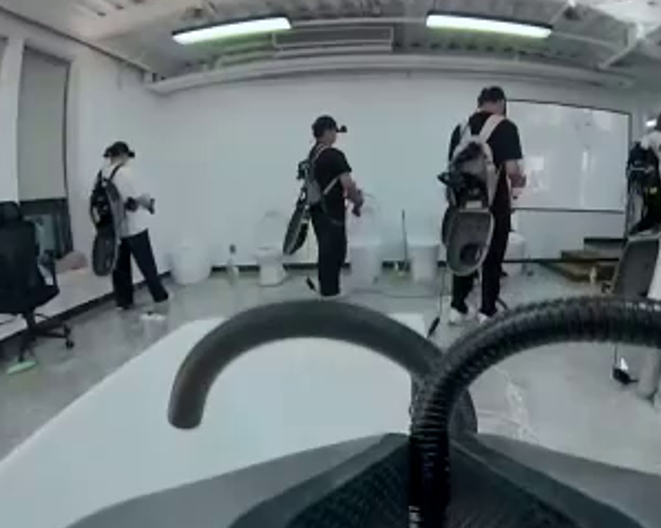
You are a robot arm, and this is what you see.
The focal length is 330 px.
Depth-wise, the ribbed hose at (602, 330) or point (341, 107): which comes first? ribbed hose at (602, 330)
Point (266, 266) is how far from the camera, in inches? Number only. 146.8
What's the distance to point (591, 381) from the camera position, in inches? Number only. 48.9
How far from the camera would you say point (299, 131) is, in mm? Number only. 3947
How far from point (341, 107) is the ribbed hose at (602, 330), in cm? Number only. 418.3
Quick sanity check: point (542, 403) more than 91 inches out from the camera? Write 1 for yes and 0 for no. 0
